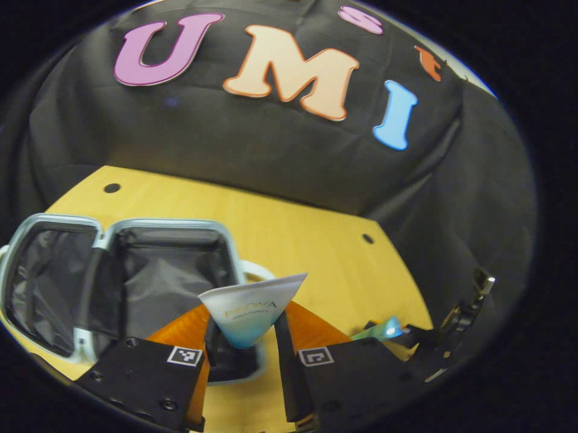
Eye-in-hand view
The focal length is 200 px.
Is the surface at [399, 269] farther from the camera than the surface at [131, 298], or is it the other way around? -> surface at [399, 269]
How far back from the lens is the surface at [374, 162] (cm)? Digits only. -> 60.2
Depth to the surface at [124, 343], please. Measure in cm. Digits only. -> 4.0
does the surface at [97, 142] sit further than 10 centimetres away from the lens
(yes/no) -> Yes.
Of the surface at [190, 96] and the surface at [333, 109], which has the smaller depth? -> surface at [190, 96]
